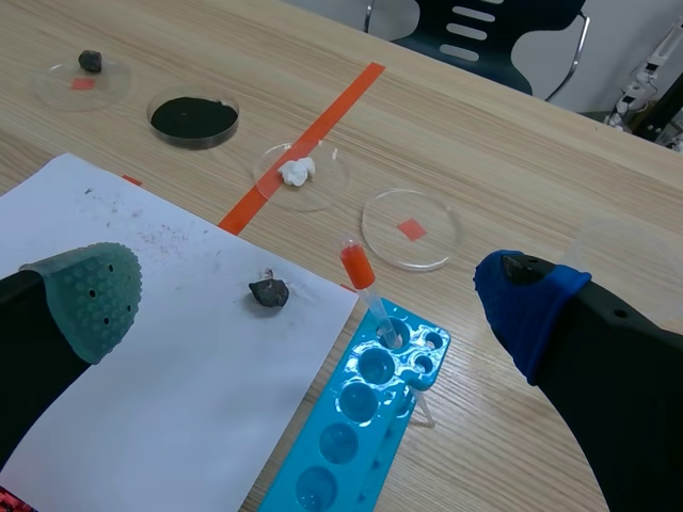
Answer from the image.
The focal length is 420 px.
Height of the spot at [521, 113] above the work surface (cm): 0.0
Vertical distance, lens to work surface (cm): 28.9
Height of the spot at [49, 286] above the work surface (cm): 21.3
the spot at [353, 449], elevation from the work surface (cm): 5.9
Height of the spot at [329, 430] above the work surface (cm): 5.8
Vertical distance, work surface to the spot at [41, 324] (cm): 20.9
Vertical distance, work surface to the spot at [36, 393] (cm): 20.0
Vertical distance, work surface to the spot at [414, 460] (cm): 0.0
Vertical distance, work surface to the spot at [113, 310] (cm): 19.5
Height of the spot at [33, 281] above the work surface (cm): 21.5
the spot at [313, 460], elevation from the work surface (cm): 6.1
